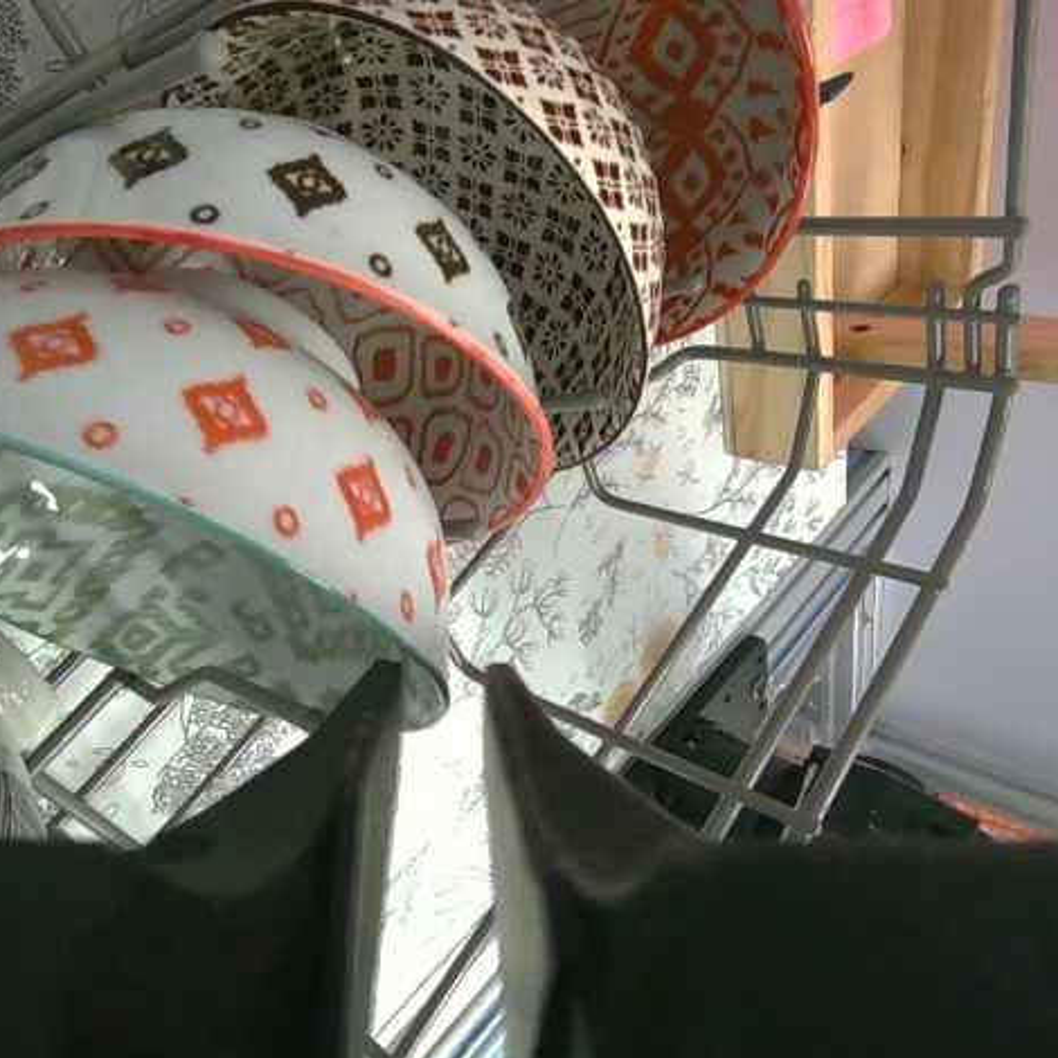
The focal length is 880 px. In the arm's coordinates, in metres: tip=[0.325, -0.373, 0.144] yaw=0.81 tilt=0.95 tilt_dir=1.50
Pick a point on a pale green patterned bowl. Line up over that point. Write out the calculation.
Pale green patterned bowl: pixel (109, 460)
Going straight down, the gripper lands at: (209, 567)
Gap right in the picture ≈ -0.052 m
Gap up in the picture ≈ 0.043 m
Picture right, in the arm's axes = (cos(yaw), sin(yaw)) = (cos(0.81), sin(0.81)) = (0.689, 0.724)
Picture up, in the arm's axes = (-sin(yaw), cos(yaw)) = (-0.724, 0.689)
Move = gap right × picture right + gap up × picture up = -0.052 × (0.689, 0.724) + 0.043 × (-0.724, 0.689) = (-0.067, -0.008) m
New position = tip + move = (0.325, -0.373) + (-0.067, -0.008) = (0.258, -0.381) m
Distance to move = √((-0.067)² + (-0.008)²) = 0.067 m
Lined up already (within 0.02 m)? 0.067 ≥ 0.02, so no
